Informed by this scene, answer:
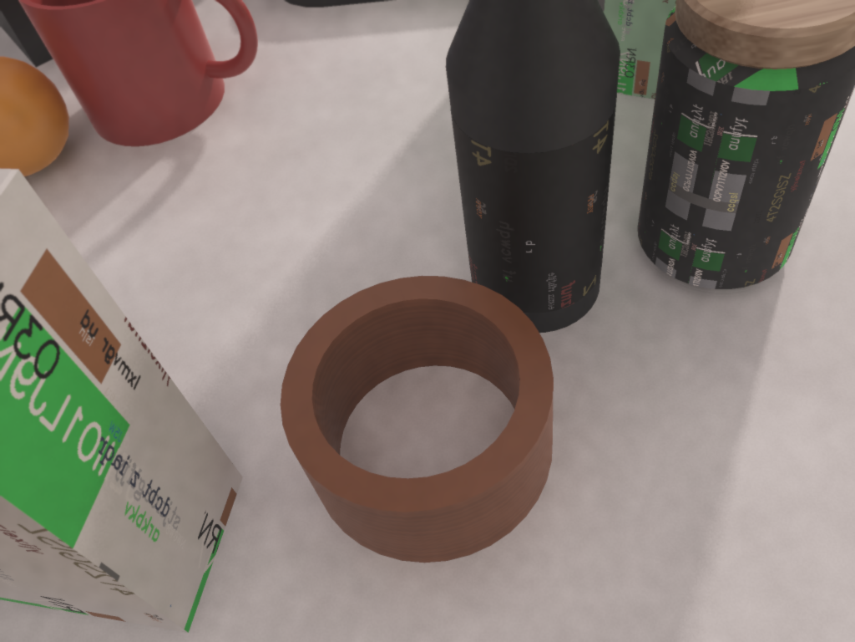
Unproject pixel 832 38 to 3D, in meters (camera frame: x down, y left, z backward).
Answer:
(-0.089, -0.128, -0.243)

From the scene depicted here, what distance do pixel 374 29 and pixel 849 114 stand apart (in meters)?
0.286

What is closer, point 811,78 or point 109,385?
point 109,385

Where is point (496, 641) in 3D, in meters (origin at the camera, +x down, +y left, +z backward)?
(0.112, -0.024, -0.268)

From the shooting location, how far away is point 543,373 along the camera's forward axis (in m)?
0.274

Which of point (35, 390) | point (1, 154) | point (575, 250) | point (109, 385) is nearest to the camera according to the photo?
point (35, 390)

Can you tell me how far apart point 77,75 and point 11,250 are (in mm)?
285

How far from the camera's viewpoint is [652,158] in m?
0.317

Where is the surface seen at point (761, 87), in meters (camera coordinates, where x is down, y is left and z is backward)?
(-0.078, -0.111, -0.255)

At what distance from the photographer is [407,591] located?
0.925 feet

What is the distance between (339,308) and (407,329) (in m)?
0.031

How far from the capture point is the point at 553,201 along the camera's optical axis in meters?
0.278

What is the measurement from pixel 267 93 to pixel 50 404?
319 millimetres

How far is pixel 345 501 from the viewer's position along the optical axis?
25.7cm

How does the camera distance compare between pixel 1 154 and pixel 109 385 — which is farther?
pixel 1 154

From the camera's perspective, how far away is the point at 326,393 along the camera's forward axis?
30.1 centimetres

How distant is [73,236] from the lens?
1.375ft

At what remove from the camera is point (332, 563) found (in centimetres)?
29.2

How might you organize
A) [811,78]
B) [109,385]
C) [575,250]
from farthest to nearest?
[575,250]
[811,78]
[109,385]

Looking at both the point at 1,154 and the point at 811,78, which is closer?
the point at 811,78

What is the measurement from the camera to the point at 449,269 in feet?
1.219

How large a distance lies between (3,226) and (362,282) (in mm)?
205

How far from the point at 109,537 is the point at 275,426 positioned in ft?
0.352
